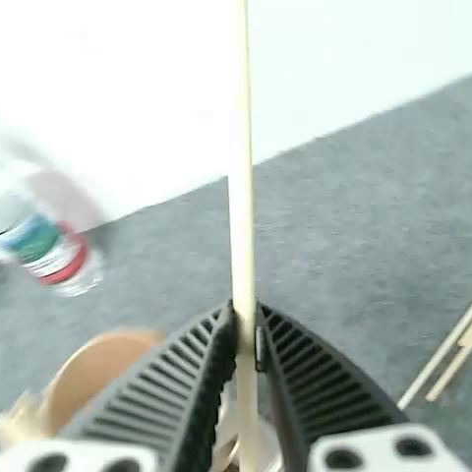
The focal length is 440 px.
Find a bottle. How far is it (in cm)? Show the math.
Pixel: (4, 213)
Edges: (0, 250), (40, 204)
Size in the image = sqrt((40 - 0)^2 + (250 - 204)^2) = 61 px
Real size ≈ 5.3 cm
Depth = focal length * real size / size in the image = 440 * 5.3 / 61 = 38.2 cm
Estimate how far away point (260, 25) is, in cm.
41.8
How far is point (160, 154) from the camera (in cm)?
49.0
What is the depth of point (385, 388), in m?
0.364
